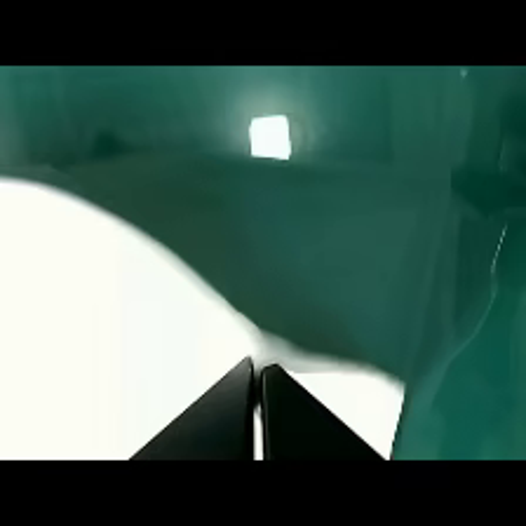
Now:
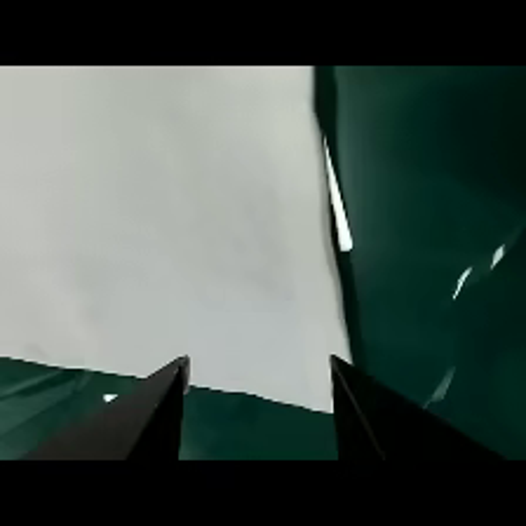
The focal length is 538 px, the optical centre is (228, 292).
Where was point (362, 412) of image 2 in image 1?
on the gripper
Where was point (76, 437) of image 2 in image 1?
on the gripper
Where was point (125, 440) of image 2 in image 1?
on the gripper
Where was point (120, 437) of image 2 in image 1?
on the gripper
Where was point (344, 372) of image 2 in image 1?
on the gripper
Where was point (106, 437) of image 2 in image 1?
on the gripper
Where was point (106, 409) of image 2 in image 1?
on the gripper
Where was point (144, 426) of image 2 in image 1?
on the gripper
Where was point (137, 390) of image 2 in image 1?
on the gripper
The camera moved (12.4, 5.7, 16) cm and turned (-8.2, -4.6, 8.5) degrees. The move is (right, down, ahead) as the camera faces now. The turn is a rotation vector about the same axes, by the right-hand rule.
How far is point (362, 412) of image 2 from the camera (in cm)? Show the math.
Match in image 1: it moves with the camera, so can't triangulate
Estimated depth ≈ 12.8 cm
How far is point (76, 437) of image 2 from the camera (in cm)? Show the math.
Match in image 1: it moves with the camera, so can't triangulate
Estimated depth ≈ 11.3 cm
